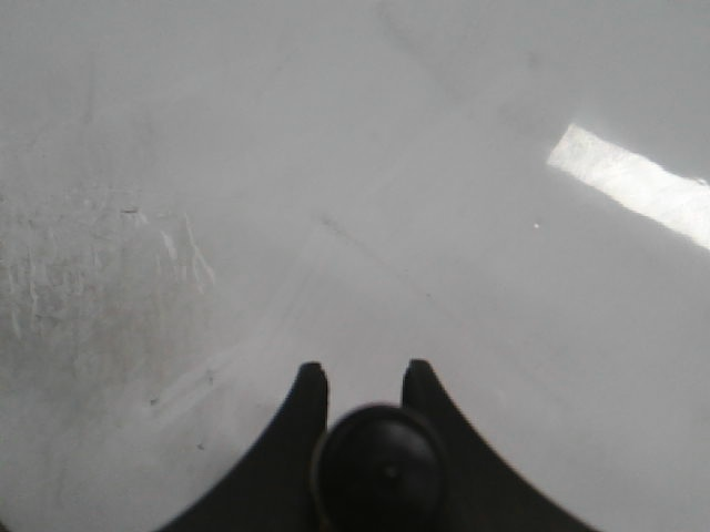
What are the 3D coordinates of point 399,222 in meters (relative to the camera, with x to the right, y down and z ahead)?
(0.016, -0.013, 0.210)

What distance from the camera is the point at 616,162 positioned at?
201 mm

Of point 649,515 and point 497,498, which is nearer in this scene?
point 497,498

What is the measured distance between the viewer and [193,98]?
242mm

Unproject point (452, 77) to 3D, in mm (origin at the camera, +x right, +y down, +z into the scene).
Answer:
(38, -72, 222)

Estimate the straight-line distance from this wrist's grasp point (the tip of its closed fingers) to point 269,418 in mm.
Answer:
93

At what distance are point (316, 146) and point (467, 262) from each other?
78 millimetres

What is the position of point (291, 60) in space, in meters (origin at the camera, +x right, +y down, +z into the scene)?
(-0.030, -0.085, 0.238)

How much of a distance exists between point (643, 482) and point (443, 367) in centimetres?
7.1

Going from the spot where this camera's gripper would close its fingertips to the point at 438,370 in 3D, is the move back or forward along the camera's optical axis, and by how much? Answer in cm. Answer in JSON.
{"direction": "forward", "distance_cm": 7.6}

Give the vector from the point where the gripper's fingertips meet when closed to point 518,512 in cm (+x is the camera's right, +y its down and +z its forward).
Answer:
(1.8, -0.2, -5.3)

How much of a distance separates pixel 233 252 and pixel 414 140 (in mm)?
86

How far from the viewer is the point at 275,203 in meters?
0.221

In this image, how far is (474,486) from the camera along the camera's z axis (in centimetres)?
7.0

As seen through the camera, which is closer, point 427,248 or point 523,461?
point 523,461

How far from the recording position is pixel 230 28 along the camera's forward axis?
0.249m

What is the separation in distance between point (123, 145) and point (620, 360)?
0.217 m

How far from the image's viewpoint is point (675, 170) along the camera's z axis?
0.645 ft

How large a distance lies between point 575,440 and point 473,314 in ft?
0.171

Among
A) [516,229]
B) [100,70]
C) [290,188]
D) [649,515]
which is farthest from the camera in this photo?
[100,70]

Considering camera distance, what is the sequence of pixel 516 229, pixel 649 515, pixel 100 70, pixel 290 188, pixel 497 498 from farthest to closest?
1. pixel 100 70
2. pixel 290 188
3. pixel 516 229
4. pixel 649 515
5. pixel 497 498

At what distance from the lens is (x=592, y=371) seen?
184 mm

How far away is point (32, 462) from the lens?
209 mm

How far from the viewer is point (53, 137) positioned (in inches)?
9.82

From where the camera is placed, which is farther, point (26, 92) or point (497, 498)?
point (26, 92)

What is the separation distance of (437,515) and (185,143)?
20.8 cm

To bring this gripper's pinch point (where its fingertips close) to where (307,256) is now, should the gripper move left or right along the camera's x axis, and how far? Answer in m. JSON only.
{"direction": "left", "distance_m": 0.021}
